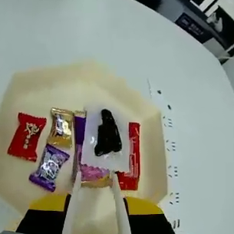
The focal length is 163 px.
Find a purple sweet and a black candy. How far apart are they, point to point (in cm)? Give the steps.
Purple sweet: at (48, 166), depth ≈ 15.0 cm
Black candy: at (105, 133), depth ≈ 17.3 cm
Gap across the image ≈ 6.5 cm
Depth gap = 17.3 − 15.0 = 2.3 cm
Total distance = √(gap across the image² + depth gap²) = √(6.5² + 2.3²) = 6.9 cm
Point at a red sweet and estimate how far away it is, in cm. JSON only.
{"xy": [28, 136], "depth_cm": 15.0}
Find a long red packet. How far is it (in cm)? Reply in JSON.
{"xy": [135, 156], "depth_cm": 18.6}
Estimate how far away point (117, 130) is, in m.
0.176
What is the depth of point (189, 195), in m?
0.224
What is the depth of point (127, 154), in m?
0.177
